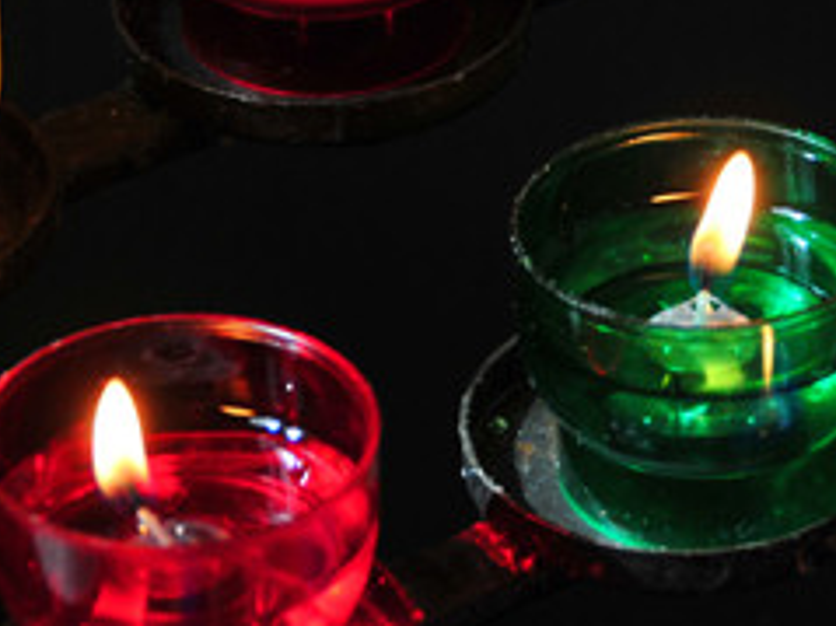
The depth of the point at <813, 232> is 88.0 centimetres.
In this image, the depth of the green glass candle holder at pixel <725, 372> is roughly 83.4 centimetres.
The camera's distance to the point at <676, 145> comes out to 88.8 centimetres.
